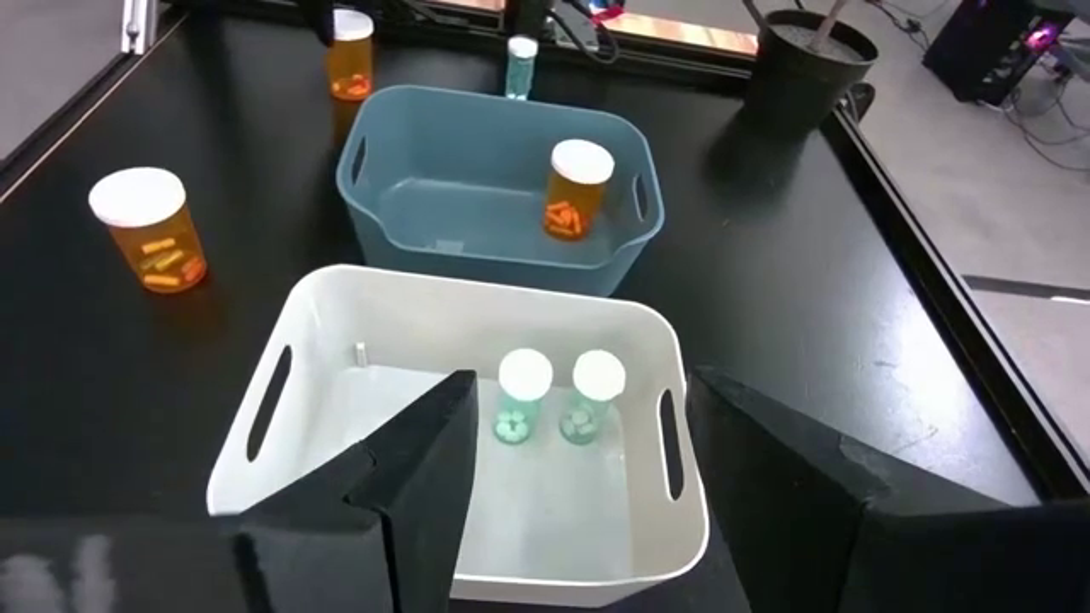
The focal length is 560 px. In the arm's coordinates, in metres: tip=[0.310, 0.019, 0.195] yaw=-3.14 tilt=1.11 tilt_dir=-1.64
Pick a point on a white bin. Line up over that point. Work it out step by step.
White bin: at (307, 383)
Going straight down, the gripper lands at: (516, 595)
Offset right in the image ≈ -0.111 m
Offset up in the image ≈ 0.103 m
Image right, in the arm's axes = (cos(yaw), sin(yaw)) = (cos(-3.14), sin(-3.14)) = (-1.000, -0.002)
Image up, in the arm's axes = (-sin(yaw), cos(yaw)) = (0.002, -1.000)
Move = offset right * image right + offset up * image up = -0.111 * (-1.000, -0.002) + 0.103 * (0.002, -1.000) = (0.111, -0.103) m
Target = tip + move = (0.310, 0.019) + (0.111, -0.103) = (0.421, -0.084) m
Distance to move = sqrt(0.111^2 + (-0.103)^2) = 0.151 m
Lined up before the move (within 0.02 m)? 0.151 >= 0.02, so no
